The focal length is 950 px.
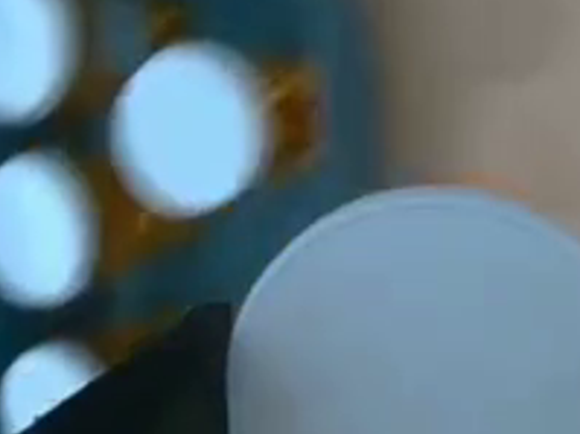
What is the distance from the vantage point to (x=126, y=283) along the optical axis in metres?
0.33

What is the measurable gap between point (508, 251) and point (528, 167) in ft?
0.62

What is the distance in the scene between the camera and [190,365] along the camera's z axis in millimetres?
89

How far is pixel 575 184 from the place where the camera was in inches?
10.73

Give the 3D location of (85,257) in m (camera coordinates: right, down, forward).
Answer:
(-0.061, 0.012, 0.288)

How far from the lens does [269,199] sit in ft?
1.07

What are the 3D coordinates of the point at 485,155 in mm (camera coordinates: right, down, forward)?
(60, -19, 286)

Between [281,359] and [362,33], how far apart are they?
199mm

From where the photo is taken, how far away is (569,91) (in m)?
0.27

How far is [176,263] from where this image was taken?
0.34 meters

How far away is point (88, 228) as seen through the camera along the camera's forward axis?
0.29m

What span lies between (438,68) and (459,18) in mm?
16

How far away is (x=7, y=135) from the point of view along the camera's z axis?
31.7 centimetres

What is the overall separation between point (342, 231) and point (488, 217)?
0.01 m

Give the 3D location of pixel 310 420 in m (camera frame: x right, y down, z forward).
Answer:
(0.002, 0.021, 0.100)

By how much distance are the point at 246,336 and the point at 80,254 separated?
0.20 m

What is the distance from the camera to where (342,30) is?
0.872 ft

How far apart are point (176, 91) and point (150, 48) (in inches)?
2.36
